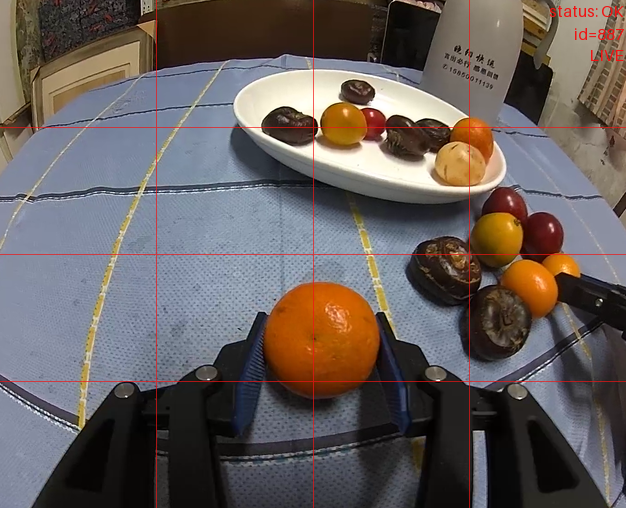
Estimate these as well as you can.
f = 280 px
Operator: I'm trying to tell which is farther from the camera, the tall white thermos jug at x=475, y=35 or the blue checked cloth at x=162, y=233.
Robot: tall white thermos jug
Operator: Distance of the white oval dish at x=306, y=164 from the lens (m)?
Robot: 0.161
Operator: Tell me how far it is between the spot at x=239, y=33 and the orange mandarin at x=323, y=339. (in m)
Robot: 1.110
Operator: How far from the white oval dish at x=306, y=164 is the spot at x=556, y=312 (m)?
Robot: 0.207
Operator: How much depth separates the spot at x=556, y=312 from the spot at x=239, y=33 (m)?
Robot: 0.625
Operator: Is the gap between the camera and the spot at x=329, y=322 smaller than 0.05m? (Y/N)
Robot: N
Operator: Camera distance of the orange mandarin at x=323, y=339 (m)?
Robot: 0.091
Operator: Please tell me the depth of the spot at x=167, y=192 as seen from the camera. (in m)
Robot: 0.185
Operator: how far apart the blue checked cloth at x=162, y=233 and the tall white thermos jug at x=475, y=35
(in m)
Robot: 0.426
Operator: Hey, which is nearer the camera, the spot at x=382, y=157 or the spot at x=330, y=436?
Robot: spot at x=330, y=436
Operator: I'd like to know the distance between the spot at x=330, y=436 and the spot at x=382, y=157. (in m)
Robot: 0.209
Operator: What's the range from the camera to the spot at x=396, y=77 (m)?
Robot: 0.431
